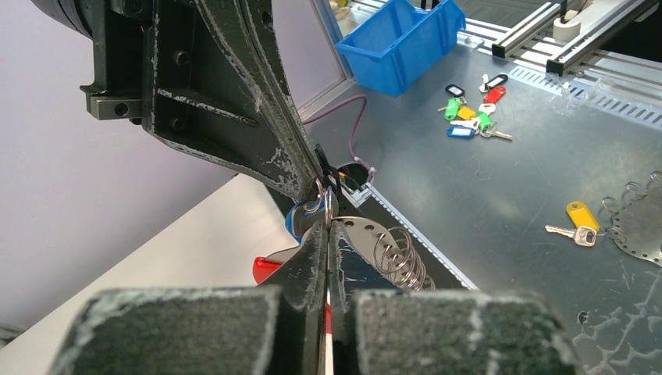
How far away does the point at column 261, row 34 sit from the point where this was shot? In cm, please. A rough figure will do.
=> Estimated at 15 centimeters.
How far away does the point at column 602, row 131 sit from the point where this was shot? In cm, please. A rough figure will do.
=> Estimated at 49 centimeters.
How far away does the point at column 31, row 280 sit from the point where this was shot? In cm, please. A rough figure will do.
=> Estimated at 75 centimeters.
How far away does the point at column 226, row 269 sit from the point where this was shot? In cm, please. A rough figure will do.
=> Estimated at 62 centimeters.
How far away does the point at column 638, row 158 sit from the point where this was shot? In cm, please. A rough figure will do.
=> Estimated at 44 centimeters.
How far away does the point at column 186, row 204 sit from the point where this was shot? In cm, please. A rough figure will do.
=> Estimated at 84 centimeters.
